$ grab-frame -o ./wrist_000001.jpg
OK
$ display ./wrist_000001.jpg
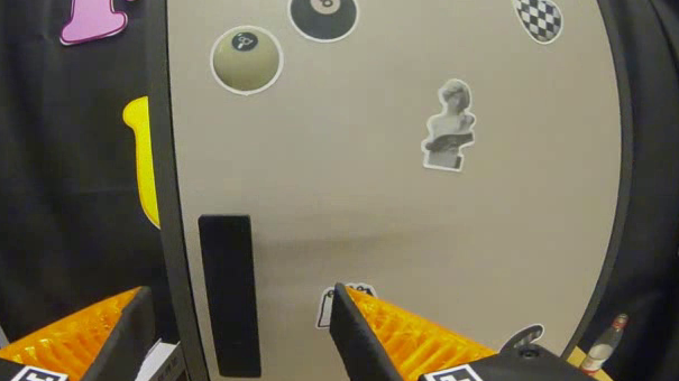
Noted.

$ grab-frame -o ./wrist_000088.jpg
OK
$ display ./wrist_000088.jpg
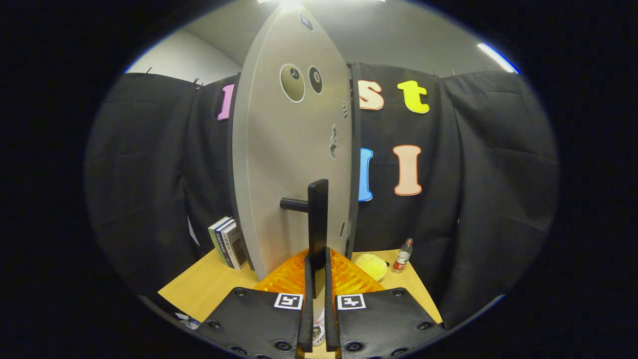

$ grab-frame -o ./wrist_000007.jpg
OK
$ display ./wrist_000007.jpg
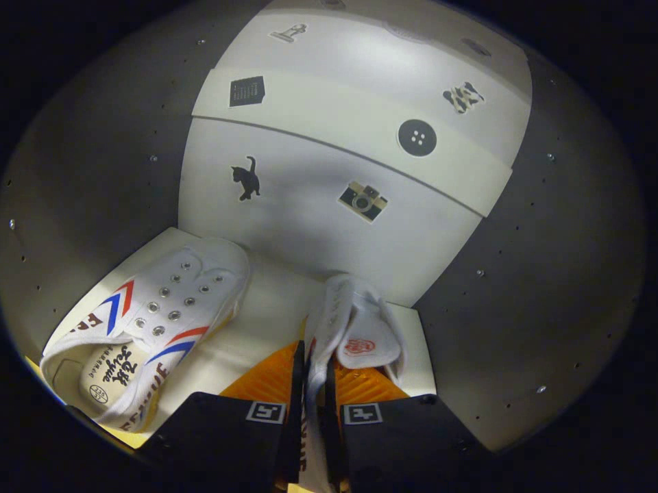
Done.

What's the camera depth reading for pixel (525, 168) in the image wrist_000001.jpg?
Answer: 0.236 m.
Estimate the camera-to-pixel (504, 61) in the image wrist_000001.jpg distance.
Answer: 0.220 m.
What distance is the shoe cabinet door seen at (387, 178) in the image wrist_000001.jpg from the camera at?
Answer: 0.225 m.
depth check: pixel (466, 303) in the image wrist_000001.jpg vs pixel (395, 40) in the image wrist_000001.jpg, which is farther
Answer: Pixel (466, 303) in the image wrist_000001.jpg.
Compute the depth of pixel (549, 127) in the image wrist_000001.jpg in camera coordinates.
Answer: 0.233 m.
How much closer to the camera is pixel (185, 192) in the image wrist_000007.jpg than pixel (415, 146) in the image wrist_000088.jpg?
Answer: 0.460 m.
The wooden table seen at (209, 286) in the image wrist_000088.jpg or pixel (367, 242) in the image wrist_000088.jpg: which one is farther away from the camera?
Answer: Pixel (367, 242) in the image wrist_000088.jpg.
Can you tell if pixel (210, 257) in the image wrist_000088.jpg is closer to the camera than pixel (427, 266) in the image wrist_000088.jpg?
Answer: Yes.
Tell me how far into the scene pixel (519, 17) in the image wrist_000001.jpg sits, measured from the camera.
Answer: 0.215 m.
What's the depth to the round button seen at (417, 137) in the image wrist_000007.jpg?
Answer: 0.172 m.
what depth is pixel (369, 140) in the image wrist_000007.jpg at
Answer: 0.178 m.
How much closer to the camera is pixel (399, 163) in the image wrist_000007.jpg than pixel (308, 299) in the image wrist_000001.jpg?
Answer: 0.048 m.
